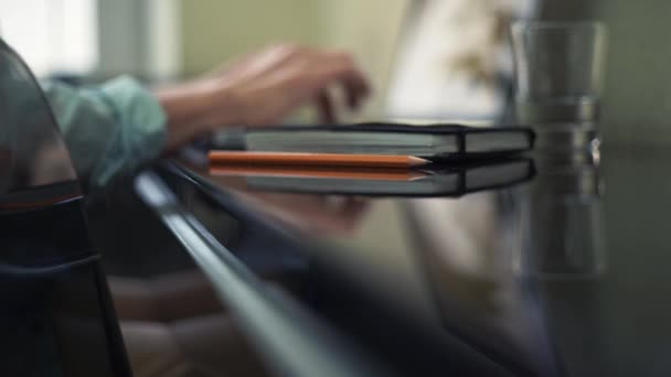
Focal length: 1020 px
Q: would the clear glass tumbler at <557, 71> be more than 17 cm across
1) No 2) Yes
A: 1
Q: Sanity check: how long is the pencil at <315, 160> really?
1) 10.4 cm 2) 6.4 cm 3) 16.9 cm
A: 3
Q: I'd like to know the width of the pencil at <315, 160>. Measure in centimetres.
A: 0.9 cm
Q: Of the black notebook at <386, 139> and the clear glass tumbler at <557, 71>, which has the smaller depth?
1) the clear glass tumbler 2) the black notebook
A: 2
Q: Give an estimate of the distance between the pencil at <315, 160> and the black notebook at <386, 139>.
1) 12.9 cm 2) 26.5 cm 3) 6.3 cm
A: 3
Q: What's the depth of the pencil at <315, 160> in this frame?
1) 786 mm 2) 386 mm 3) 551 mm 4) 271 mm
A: 1
